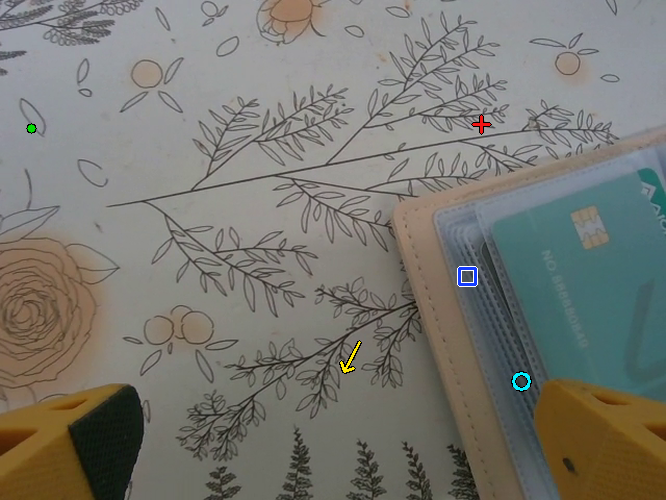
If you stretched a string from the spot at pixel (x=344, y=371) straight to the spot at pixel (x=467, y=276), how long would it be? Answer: About 0.044 meters.
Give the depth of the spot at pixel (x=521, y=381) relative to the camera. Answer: About 0.111 meters.
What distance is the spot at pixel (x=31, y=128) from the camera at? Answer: About 0.119 meters.
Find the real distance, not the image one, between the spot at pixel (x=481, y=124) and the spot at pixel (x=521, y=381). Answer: About 0.077 meters.
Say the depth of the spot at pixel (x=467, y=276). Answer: About 0.117 meters.
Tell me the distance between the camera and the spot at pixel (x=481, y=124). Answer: About 0.127 meters.
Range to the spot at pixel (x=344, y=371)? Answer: About 0.116 meters.
